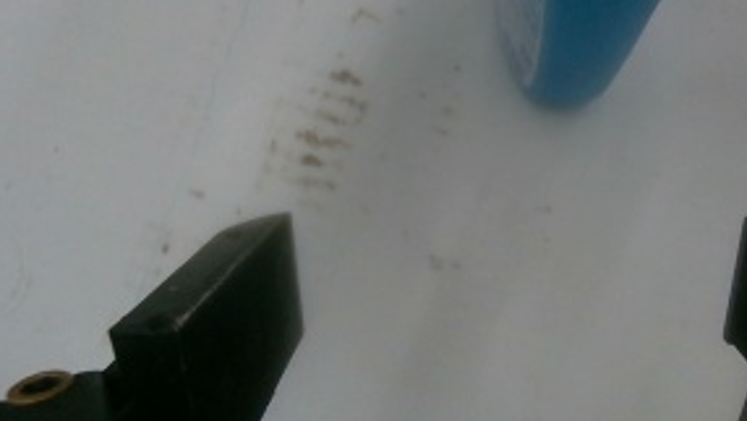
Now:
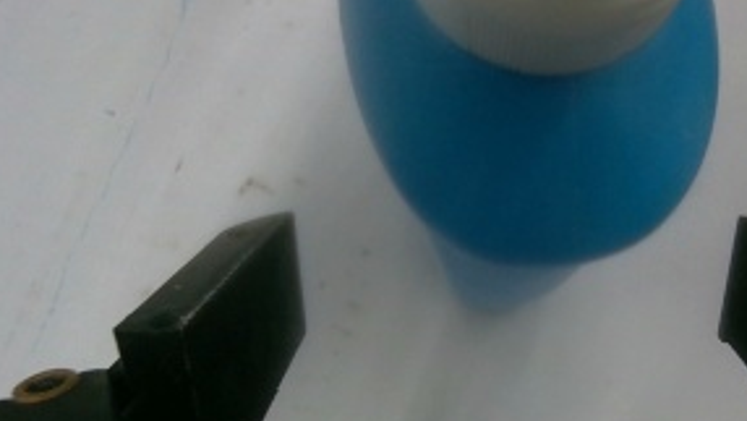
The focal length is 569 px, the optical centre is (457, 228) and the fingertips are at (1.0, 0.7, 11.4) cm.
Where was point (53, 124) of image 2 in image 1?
out of view
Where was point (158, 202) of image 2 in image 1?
[285, 30]
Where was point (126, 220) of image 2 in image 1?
[260, 45]
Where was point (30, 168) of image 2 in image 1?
[180, 4]
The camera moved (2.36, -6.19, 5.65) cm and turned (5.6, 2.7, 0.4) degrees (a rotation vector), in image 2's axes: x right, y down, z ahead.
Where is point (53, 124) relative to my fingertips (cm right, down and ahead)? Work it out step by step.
In image 1: out of view, so can't triangulate
Estimated depth ~ 24.2 cm
Right of the camera ~ -17.4 cm
Down from the camera ~ -4.5 cm
Offset = (right, down, depth) - fingertips = (-17.4, -4.5, 24.2) - (1.0, 0.7, 11.4) = (-18.4, -5.2, 12.8) cm
Between the fingers? no
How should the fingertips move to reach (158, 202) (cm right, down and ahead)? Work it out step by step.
In image 1: (285, 30)
Lens distortion: small
Corrected for the turn = (285, 30) rotated by (-5.6, -2.7, -0.4) degrees = (259, 89)
Shift in y = 89 - 202 = -113 px
Pixels from centre = 89 - 228 = -139 px
Depth = (focal length * move down - pixels from centre * move ahead) / shift = (569 * (-6.19) - (-139) * 5.65) / (-113) = (-3522.11 - (-785.35)) / (-113) = -2736.76 / (-113) = 24.2 cm
Right of the camera = (x - centre x) * depth / focal length = (158 - 457) * 24.2 / 569 = -12.7 cm
Down from the camera = (y - centre y) * depth / focal length = (202 - 228) * 24.2 / 569 = -1.1 cm
Offset = (right, down, depth) - fingertips = (-12.7, -1.1, 24.2) - (1.0, 0.7, 11.4) = (-13.7, -1.8, 12.8) cm
Between the fingers? no
